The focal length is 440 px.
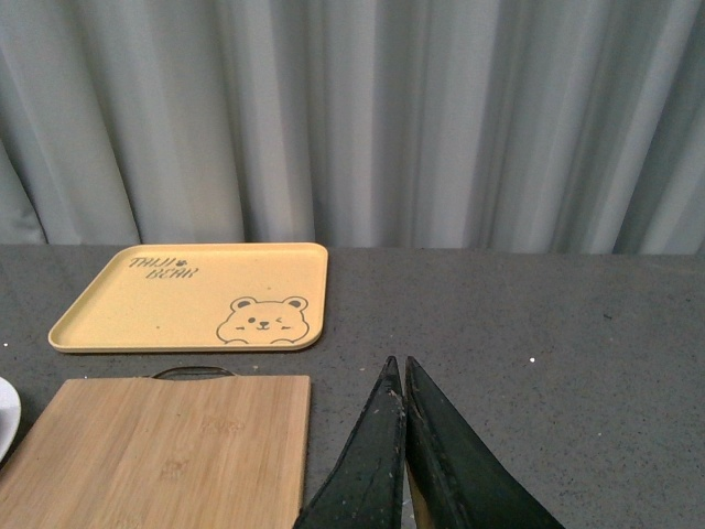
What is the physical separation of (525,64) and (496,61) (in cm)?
5.3

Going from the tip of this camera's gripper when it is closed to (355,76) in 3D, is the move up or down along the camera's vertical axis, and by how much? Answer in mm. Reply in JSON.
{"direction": "up", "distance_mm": 275}

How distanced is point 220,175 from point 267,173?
0.066 m

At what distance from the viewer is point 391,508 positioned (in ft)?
0.195

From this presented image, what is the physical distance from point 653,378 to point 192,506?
1.469ft

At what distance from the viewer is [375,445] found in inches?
2.78

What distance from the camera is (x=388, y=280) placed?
0.607 meters

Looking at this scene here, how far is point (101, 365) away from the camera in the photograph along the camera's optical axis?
1.543ft

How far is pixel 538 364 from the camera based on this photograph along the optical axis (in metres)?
0.463

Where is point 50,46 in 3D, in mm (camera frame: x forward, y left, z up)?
(518, 361, 266)

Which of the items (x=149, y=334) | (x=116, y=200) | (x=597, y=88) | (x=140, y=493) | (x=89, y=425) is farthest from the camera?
(x=116, y=200)

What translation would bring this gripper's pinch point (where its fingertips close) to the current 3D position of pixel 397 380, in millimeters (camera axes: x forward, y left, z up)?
(-12, -1, 0)

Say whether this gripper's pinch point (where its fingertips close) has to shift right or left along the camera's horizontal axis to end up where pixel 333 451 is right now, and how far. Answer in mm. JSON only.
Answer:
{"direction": "left", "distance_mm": 25}

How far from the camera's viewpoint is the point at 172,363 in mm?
470

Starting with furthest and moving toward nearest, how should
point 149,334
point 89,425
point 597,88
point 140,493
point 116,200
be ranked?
1. point 116,200
2. point 597,88
3. point 149,334
4. point 89,425
5. point 140,493

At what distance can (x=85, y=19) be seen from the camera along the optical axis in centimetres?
52.9

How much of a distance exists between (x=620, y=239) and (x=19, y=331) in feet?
2.801

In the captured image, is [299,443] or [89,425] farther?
[89,425]

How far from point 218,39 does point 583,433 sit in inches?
23.60

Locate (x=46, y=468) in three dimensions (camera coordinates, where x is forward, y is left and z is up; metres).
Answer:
(0.351, 0.247, -0.161)

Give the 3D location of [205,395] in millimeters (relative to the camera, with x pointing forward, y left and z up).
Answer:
(413, 139, -118)

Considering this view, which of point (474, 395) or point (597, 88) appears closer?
point (474, 395)

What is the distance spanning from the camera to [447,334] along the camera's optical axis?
0.506 metres

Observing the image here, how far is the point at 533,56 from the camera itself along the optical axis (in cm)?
56.3

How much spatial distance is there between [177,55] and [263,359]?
1.249 feet

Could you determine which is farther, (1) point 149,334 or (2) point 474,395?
(1) point 149,334

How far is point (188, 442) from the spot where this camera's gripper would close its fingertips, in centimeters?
32.4
